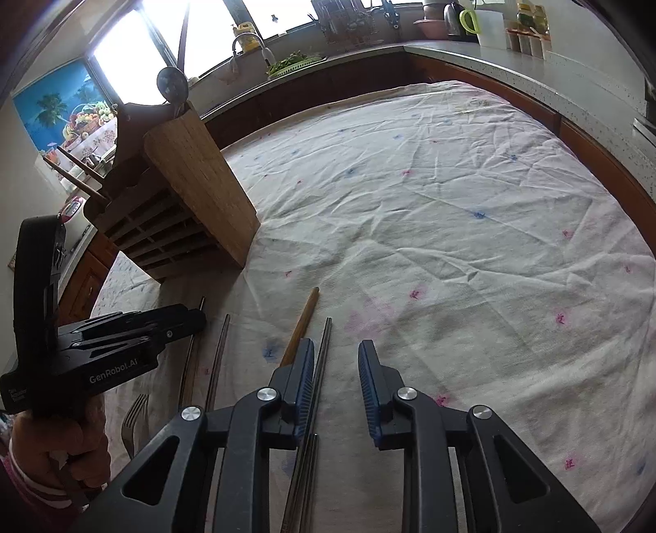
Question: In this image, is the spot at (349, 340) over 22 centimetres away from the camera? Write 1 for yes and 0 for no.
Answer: 0

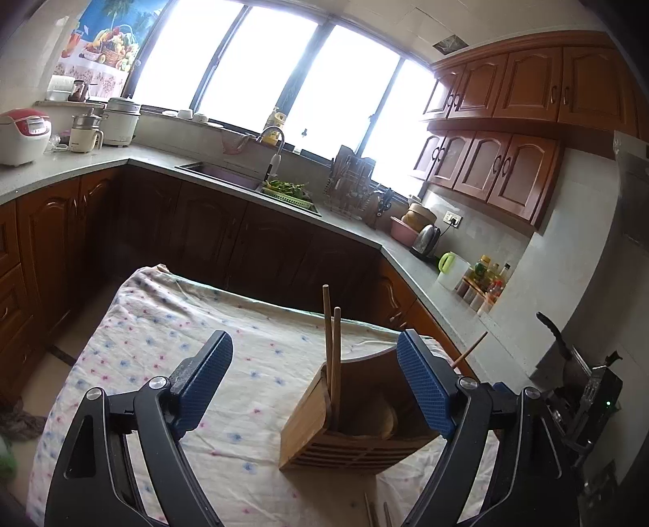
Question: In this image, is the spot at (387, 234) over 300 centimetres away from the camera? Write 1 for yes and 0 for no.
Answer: 0

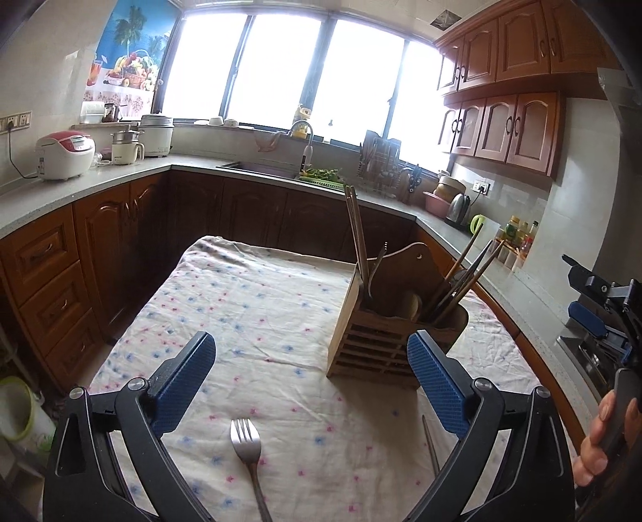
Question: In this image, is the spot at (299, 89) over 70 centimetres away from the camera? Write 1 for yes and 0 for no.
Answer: 1

